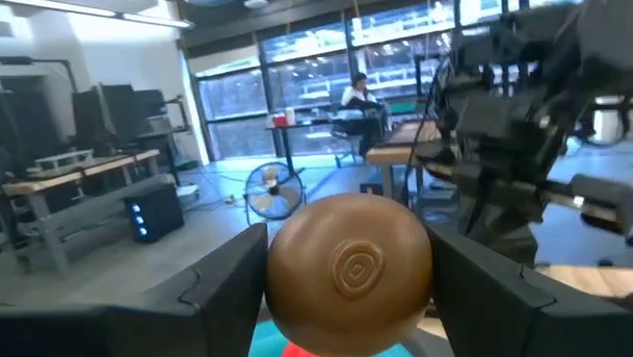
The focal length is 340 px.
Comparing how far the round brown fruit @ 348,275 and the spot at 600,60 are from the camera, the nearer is the round brown fruit @ 348,275.
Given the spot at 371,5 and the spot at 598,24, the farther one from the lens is the spot at 371,5.
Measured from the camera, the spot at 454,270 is 8cm away.
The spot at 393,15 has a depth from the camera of 419cm.
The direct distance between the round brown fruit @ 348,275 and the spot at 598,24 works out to 28cm.
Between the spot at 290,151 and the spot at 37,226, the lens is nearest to the spot at 37,226.
